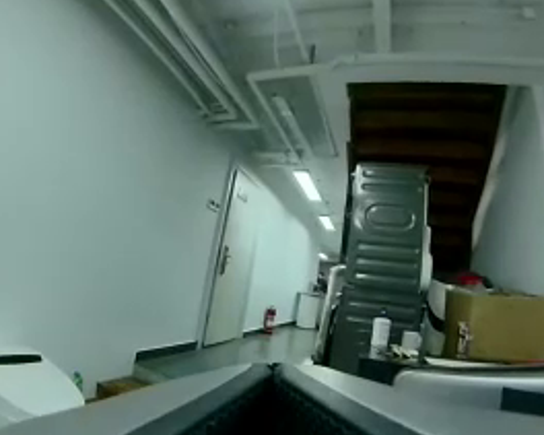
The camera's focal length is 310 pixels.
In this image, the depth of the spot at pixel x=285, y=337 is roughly 475.2 centimetres.
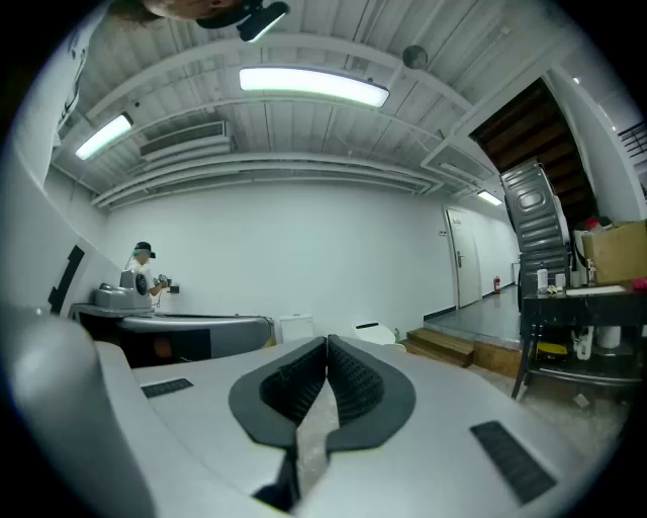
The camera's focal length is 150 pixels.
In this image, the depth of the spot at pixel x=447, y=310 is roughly 240.7 centimetres.
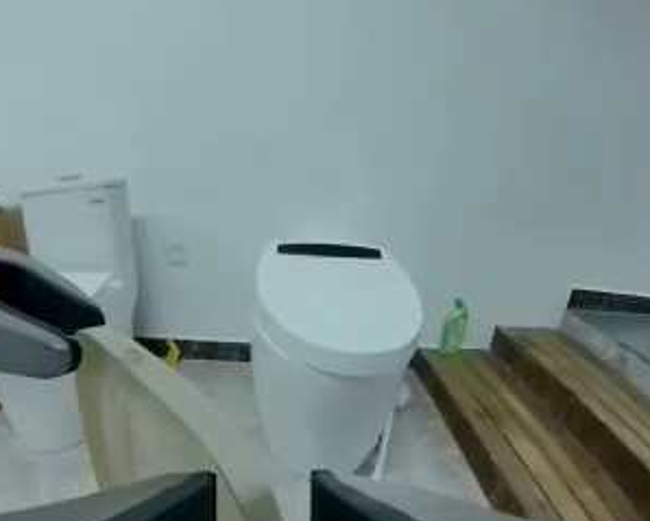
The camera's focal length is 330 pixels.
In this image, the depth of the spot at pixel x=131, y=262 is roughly 102.5 centimetres.
